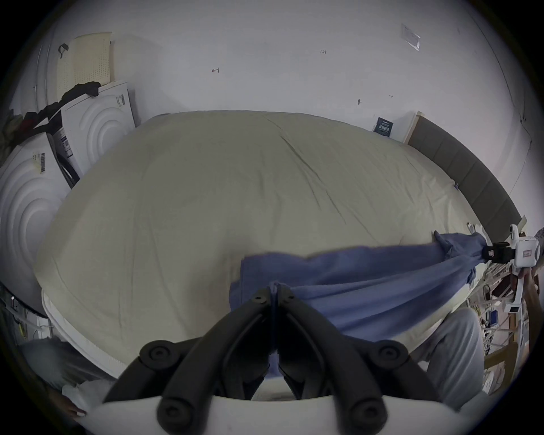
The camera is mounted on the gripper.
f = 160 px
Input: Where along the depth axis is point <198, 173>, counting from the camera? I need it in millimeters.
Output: I'd estimate 345 mm.
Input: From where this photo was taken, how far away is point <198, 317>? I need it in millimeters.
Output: Around 163 mm.
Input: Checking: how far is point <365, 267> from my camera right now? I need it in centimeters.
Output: About 22.6 cm from the camera.
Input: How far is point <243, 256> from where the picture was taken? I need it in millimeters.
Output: I'd estimate 228 mm.
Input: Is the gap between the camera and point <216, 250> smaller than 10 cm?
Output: Nope
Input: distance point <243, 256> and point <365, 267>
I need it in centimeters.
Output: Looks like 19.5 cm.
